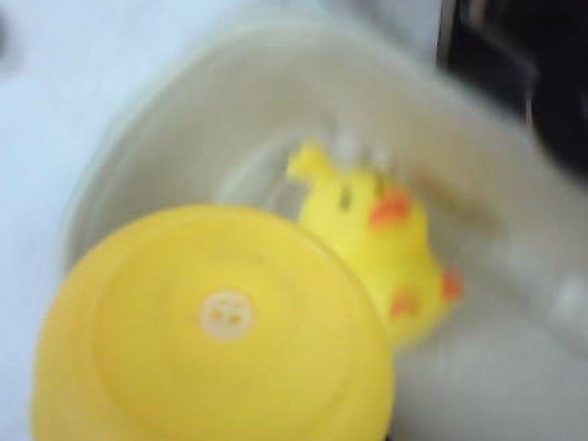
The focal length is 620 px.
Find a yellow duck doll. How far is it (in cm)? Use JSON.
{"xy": [364, 215], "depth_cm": 16.8}
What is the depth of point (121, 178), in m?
0.176
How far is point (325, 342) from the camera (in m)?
0.084
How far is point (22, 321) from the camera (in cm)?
21.1
